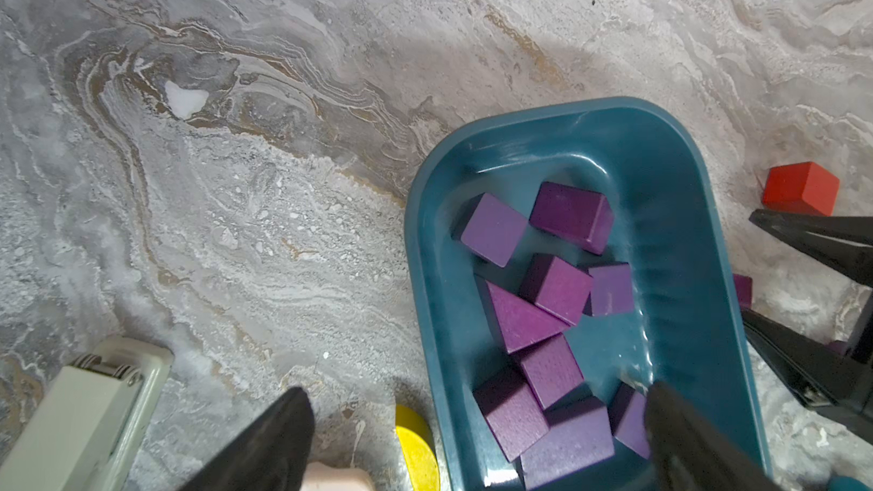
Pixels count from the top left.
[request] Tell me: which way should the gripper move sideways to line up with the red cube @ [801, 189], left or right?
[reply] right
[request] In the picture, would the teal storage bin @ [610, 146] be moved right or left to get to the red cube @ [801, 189]?
[reply] right
[request] Which horizontal side of the purple oblong brick @ [571, 213] does the robot's hand occupy in the photo?
[reply] left
